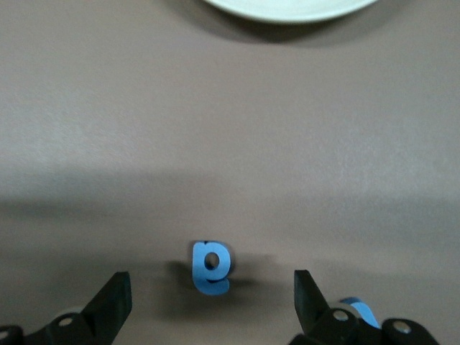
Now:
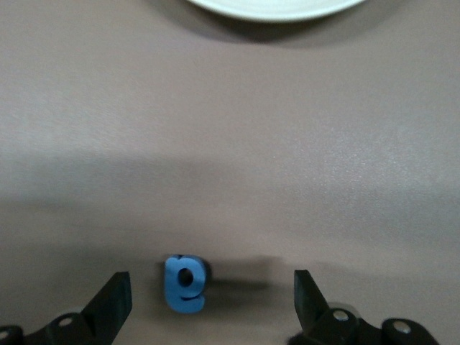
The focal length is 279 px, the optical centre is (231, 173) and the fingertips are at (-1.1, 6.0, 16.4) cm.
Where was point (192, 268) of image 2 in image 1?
[219, 252]
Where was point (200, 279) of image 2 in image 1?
[226, 263]
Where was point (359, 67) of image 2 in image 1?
[366, 65]
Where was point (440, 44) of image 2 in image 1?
[439, 42]
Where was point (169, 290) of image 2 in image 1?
[196, 273]
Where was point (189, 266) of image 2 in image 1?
[216, 250]
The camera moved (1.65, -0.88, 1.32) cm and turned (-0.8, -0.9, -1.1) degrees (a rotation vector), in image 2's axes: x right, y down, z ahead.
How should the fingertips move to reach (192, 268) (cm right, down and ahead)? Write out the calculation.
Same point in image 1: (219, 252)
Lens distortion: small
With the camera's turn undone = (219, 252) rotated by (0.8, 0.9, 1.1) degrees = (222, 248)
Parallax in x = 222 - 192 = 30 px
Pixels from centre = 222 - 231 = -9 px
Depth = (focal length × move right - pixels from centre × move ahead) / parallax = (279 × 1.65 - (-9) × 1.32) / 30 = (460.35 - (-11.88)) / 30 = 472.23 / 30 = 15.7 cm
Right of the camera = (x - centre x) × depth / focal length = (192 - 231) × 15.7 / 279 = -2.2 cm
Down from the camera = (y - centre y) × depth / focal length = (268 - 173) × 15.7 / 279 = 5.3 cm
Offset = (right, down, depth) - fingertips = (-2.2, 5.3, 15.7) - (-1.1, 6.0, 16.4) = (-1.1, -0.7, -0.7) cm
If I closed now, would that point be between the fingertips? yes
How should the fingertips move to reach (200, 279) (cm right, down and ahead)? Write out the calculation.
Same point in image 1: (226, 263)
Lens distortion: small
With the camera's turn undone = (226, 263) rotated by (0.8, 0.9, 1.1) degrees = (229, 259)
Parallax in x = 229 - 200 = 29 px
Pixels from centre = 229 - 231 = -2 px
Depth = (focal length × move right - pixels from centre × move ahead) / parallax = (279 × 1.65 - (-2) × 1.32) / 29 = (460.35 - (-2.64)) / 29 = 462.99 / 29 = 16.0 cm
Right of the camera = (x - centre x) × depth / focal length = (200 - 231) × 16.0 / 279 = -1.8 cm
Down from the camera = (y - centre y) × depth / focal length = (279 - 173) × 16.0 / 279 = 6.1 cm
Offset = (right, down, depth) - fingertips = (-1.8, 6.1, 16.0) - (-1.1, 6.0, 16.4) = (-0.7, 0.1, -0.4) cm
If I closed now, would that point be between the fingertips? yes
